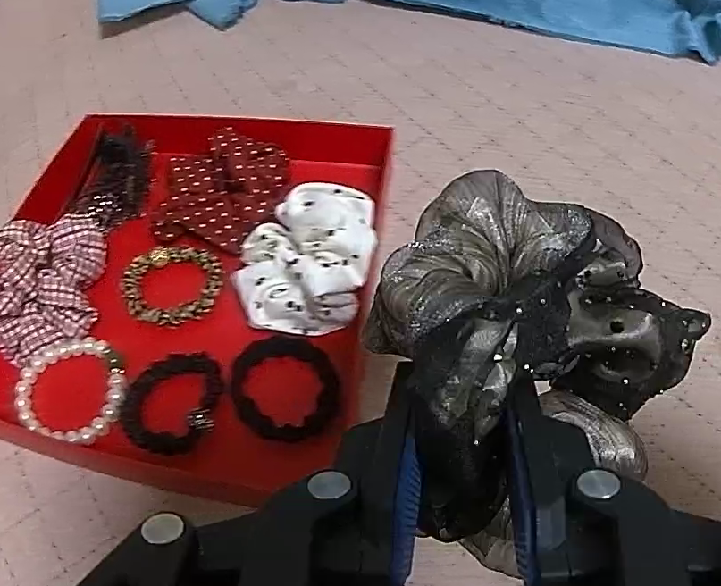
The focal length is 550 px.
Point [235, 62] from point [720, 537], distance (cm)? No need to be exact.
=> Roughly 50 cm in a straight line.
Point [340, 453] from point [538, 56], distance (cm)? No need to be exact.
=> Roughly 46 cm in a straight line.
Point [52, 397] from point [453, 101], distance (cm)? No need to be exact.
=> Roughly 35 cm in a straight line.
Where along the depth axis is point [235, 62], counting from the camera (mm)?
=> Roughly 460 mm from the viewpoint.
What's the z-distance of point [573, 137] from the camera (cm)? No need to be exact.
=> Its depth is about 38 cm.
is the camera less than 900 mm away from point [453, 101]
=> Yes
